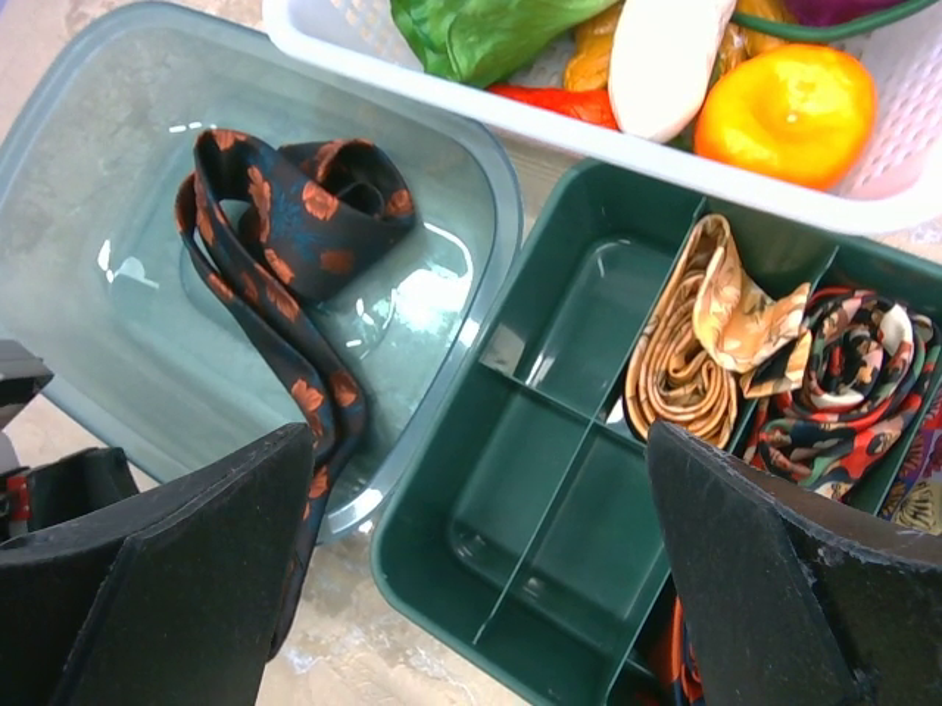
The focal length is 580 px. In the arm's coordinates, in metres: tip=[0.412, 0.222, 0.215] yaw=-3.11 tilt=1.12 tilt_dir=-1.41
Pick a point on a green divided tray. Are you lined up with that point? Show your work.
Green divided tray: pixel (535, 592)
Where the gripper would land if lowered straight down: (565, 467)
Offset right in the picture ≈ -0.019 m
Offset up in the picture ≈ -0.069 m
Picture right, in the arm's axes = (cos(yaw), sin(yaw)) = (cos(-3.11), sin(-3.11)) = (-1.000, -0.032)
Picture up, in the arm's axes = (-sin(yaw), cos(yaw)) = (0.032, -1.000)
Move = offset right × picture right + offset up × picture up = -0.019 × (-1.000, -0.032) + (-0.069) × (0.032, -1.000) = (0.017, 0.070) m
Goal = tip + move = (0.412, 0.222) + (0.017, 0.070) = (0.429, 0.292) m
Length of the move = √(0.017² + 0.070²) = 0.072 m
Lined up (within 0.02 m)? 0.072 ≥ 0.02, so no
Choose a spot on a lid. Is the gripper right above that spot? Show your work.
Lid: pixel (155, 366)
Where the gripper would land if lowered straight down: (565, 467)
Offset right in the picture ≈ -0.297 m
Offset up in the picture ≈ 0.073 m
Picture right, in the arm's axes = (cos(yaw), sin(yaw)) = (cos(-3.11), sin(-3.11)) = (-1.000, -0.032)
Picture up, in the arm's axes = (-sin(yaw), cos(yaw)) = (0.032, -1.000)
Move = offset right × picture right + offset up × picture up = -0.297 × (-1.000, -0.032) + 0.073 × (0.032, -1.000) = (0.299, -0.063) m
Goal = tip + move = (0.412, 0.222) + (0.299, -0.063) = (0.711, 0.159) m
Length of the move = √(0.299² + (-0.063)²) = 0.306 m
Lined up (within 0.02 m)? 0.306 ≥ 0.02, so no
